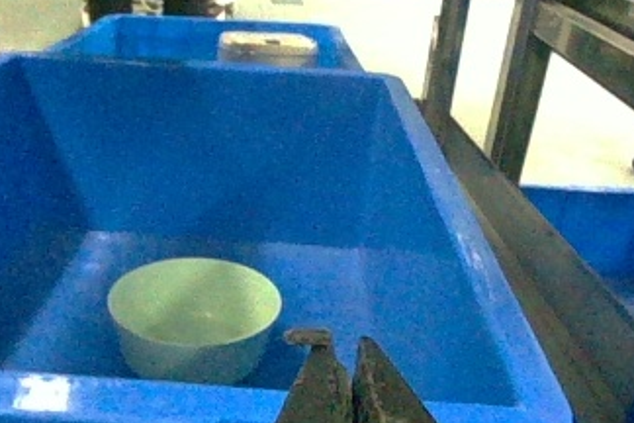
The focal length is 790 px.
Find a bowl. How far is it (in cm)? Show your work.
Location: (192, 320)
Endpoints: (114, 321), (272, 321)
Span in the image = 272 - 114 = 158 px
Physical span: about 11.2 cm
Depth = focal length * physical span / span in the image = 790 * 11.2 / 158 = 56.0 cm
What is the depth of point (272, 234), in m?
0.74
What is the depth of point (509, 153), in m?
1.11
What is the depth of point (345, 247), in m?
0.74
